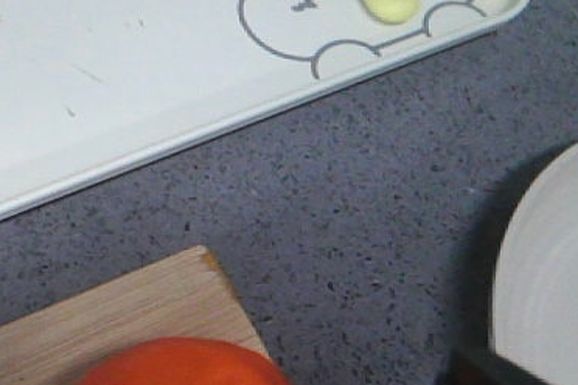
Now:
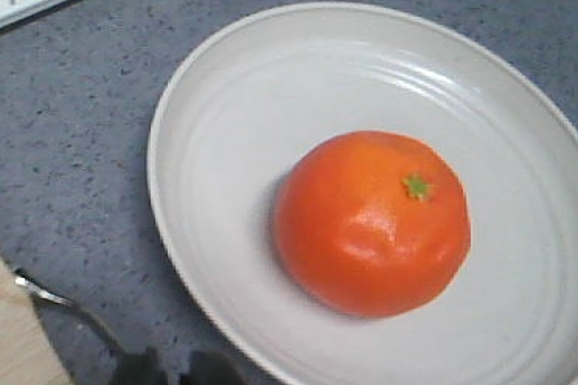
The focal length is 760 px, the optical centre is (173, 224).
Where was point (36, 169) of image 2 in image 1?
[331, 286]
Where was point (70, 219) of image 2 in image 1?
[369, 357]
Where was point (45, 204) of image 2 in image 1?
[340, 333]
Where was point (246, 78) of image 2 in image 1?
out of view
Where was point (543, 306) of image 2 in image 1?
out of view
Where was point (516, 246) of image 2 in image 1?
out of view
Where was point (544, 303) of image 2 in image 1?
out of view
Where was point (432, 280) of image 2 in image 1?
out of view
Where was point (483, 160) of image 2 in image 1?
out of view
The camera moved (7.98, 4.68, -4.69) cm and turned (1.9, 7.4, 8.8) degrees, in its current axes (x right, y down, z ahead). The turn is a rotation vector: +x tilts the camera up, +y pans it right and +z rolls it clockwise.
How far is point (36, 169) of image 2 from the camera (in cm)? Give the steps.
Same point in image 1: (331, 286)
Lens distortion: small
Corrected for the turn = (331, 286) rotated by (-1.9, -7.4, -8.8) degrees = (241, 293)
Parallax in x = 241 - 36 = 205 px
Pixels from centre = 241 - 173 = 68 px
Depth = (focal length · move right - pixels from centre · move ahead) / parallax = (760 · 7.98 - 68 · (-4.69)) / 205 = (6064.8 - (-318.92)) / 205 = 6383.72 / 205 = 31.1 cm
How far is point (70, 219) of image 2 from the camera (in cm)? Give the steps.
Same point in image 1: (369, 357)
Lens distortion: small
Corrected for the turn = (369, 357) rotated by (-1.9, -7.4, -8.8) degrees = (288, 356)
Parallax in x = 288 - 70 = 218 px
Pixels from centre = 288 - 173 = 115 px
Depth = (focal length · move right - pixels from centre · move ahead) / parallax = (760 · 7.98 - 115 · (-4.69)) / 218 = (6064.8 - (-539.35)) / 218 = 6604.15 / 218 = 30.3 cm
